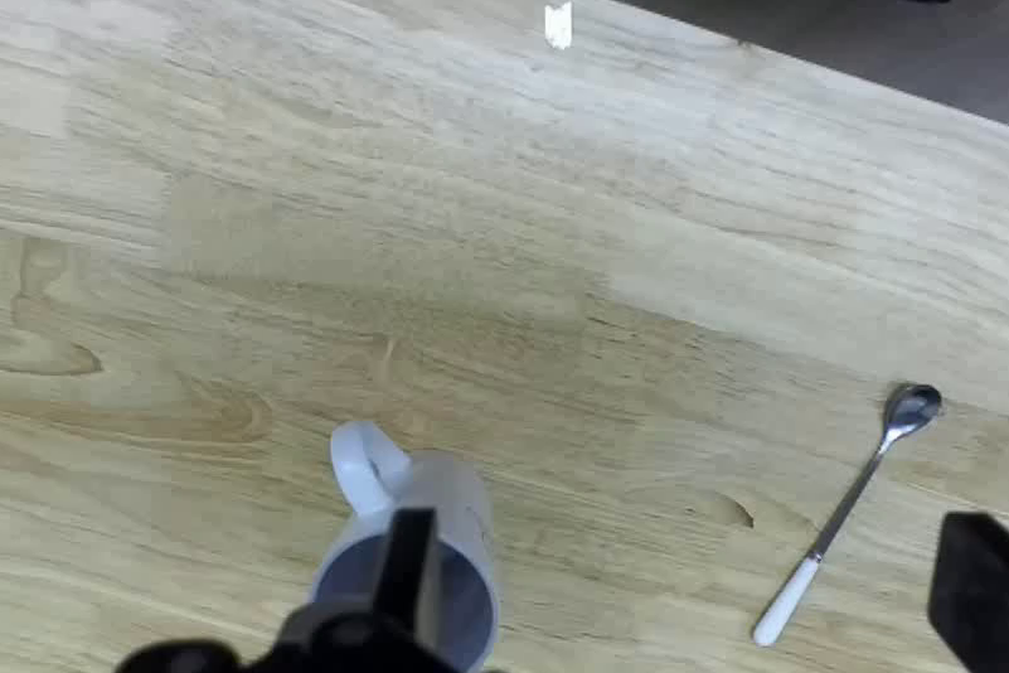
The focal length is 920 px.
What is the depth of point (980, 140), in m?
0.46
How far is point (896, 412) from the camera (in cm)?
50.2
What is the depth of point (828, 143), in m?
0.46
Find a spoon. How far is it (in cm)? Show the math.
Pixel: (913, 401)
Edge pixels: (753, 630), (927, 386)
Span in the image = √((927 − 753)² + (630 − 386)²) = 300 px
Physical span ≈ 17.1 cm
Depth = focal length × physical span ÷ span in the image = 920 × 17.1 ÷ 300 = 52.4 cm
